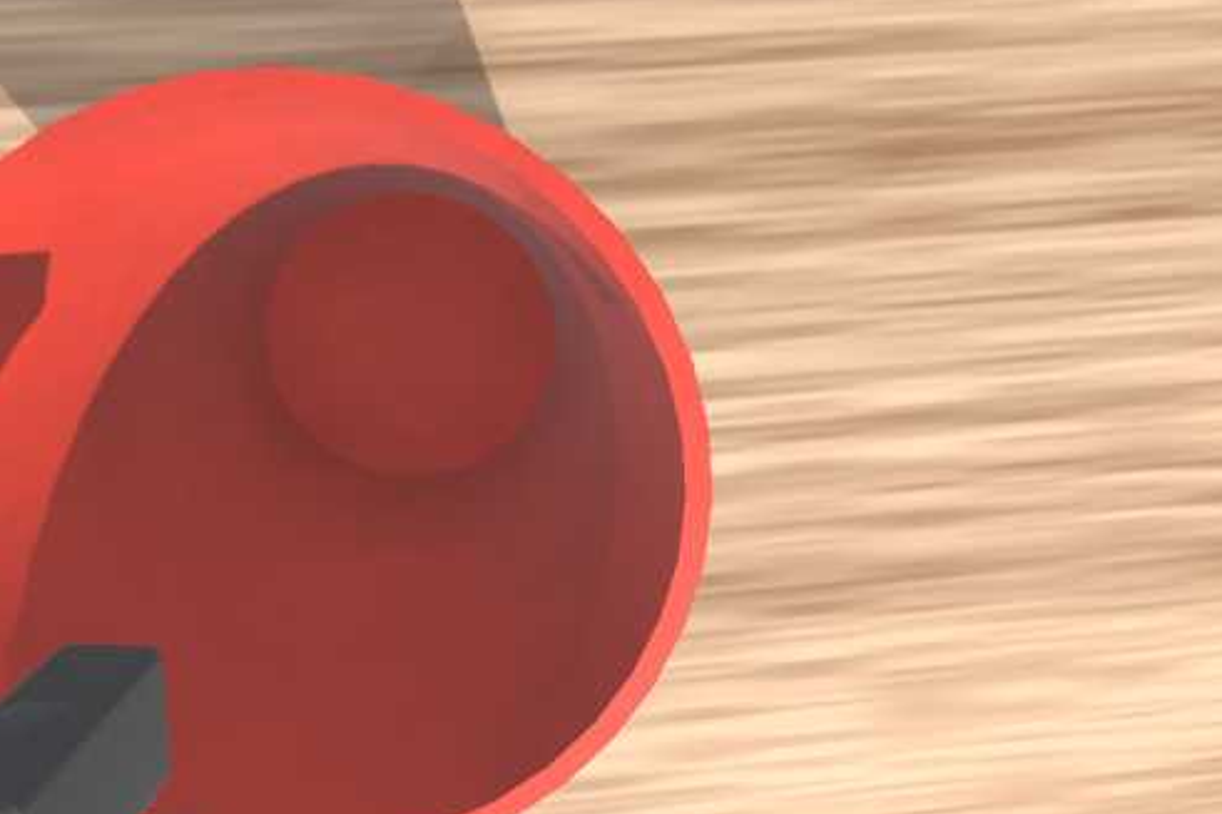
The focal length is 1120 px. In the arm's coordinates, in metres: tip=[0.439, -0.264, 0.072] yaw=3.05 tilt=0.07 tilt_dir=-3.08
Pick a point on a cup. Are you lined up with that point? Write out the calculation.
Cup: pixel (292, 456)
Going straight down, the gripper lands at: (630, 415)
Gap right in the image: about -0.066 m
Gap up in the image: about -0.003 m
Image right, in the arm's axes = (cos(yaw), sin(yaw)) = (cos(3.05), sin(3.05)) = (-0.996, 0.091)
Image up, in the arm's axes = (-sin(yaw), cos(yaw)) = (-0.091, -0.996)
Move = gap right * image right + gap up * image up = -0.066 * (-0.996, 0.091) + (-0.003) * (-0.091, -0.996) = (0.066, -0.003) m
Target = tip + move = (0.439, -0.264) + (0.066, -0.003) = (0.505, -0.267) m
Distance to move = sqrt(0.066^2 + (-0.003)^2) = 0.066 m
Lined up (within 0.02 m)? 0.066 >= 0.02, so no
